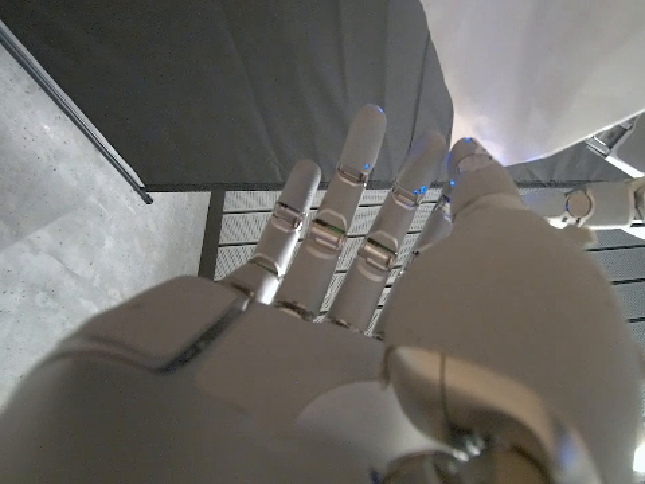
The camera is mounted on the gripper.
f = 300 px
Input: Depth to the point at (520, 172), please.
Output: 80.8 centimetres
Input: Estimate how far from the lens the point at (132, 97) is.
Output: 72.0 centimetres
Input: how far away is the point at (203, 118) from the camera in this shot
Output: 74.7 centimetres
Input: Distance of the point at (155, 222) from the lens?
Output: 122.7 centimetres
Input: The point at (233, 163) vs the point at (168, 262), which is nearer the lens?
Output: the point at (233, 163)
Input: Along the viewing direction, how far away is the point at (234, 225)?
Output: 167.1 centimetres
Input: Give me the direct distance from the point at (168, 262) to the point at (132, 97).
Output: 72.1 centimetres
